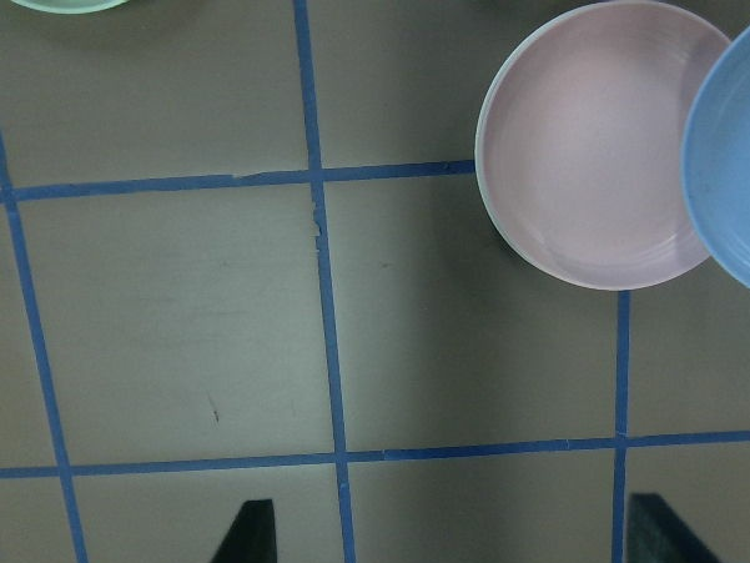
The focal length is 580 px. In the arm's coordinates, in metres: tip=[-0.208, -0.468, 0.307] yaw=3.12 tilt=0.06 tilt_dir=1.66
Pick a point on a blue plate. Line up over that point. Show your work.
Blue plate: pixel (741, 130)
Going straight down, the gripper lands at: (417, 305)
Gap right in the picture ≈ 0.216 m
Gap up in the picture ≈ 0.126 m
Picture right, in the arm's axes = (cos(yaw), sin(yaw)) = (cos(3.12), sin(3.12)) = (-1.000, 0.022)
Picture up, in the arm's axes = (-sin(yaw), cos(yaw)) = (-0.022, -1.000)
Move = gap right × picture right + gap up × picture up = 0.216 × (-1.000, 0.022) + 0.126 × (-0.022, -1.000) = (-0.219, -0.121) m
New position = tip + move = (-0.208, -0.468) + (-0.219, -0.121) = (-0.427, -0.589) m
Distance to move = √((-0.219)² + (-0.121)²) = 0.250 m
Lined up to begin with (within 0.02 m)? 0.250 ≥ 0.02, so no
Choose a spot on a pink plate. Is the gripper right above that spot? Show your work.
Pink plate: pixel (587, 106)
Going straight down, the gripper lands at: (417, 305)
Gap right in the picture ≈ 0.128 m
Gap up in the picture ≈ 0.150 m
Picture right, in the arm's axes = (cos(yaw), sin(yaw)) = (cos(3.12), sin(3.12)) = (-1.000, 0.022)
Picture up, in the arm's axes = (-sin(yaw), cos(yaw)) = (-0.022, -1.000)
Move = gap right × picture right + gap up × picture up = 0.128 × (-1.000, 0.022) + 0.150 × (-0.022, -1.000) = (-0.131, -0.147) m
New position = tip + move = (-0.208, -0.468) + (-0.131, -0.147) = (-0.339, -0.615) m
Distance to move = √((-0.131)² + (-0.147)²) = 0.197 m
Lined up (within 0.02 m)? 0.197 ≥ 0.02, so no
